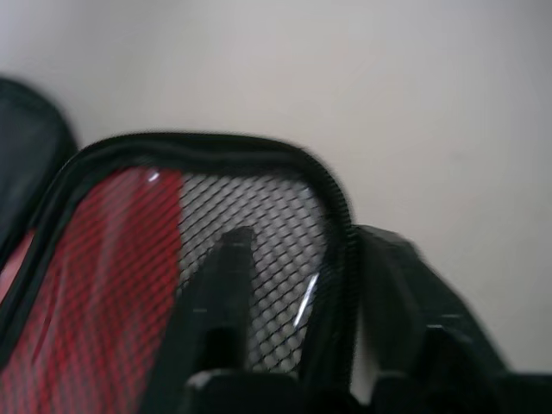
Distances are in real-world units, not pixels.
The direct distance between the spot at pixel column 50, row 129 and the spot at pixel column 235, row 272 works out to 14.2 centimetres.
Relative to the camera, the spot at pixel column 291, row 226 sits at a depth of 11.0 centimetres.
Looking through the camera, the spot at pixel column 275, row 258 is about 10.7 centimetres away.
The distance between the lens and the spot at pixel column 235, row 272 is 7.3 centimetres.
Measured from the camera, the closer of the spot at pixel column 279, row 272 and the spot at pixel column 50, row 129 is the spot at pixel column 279, row 272.
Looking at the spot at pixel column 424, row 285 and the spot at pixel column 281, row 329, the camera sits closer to the spot at pixel column 424, row 285.
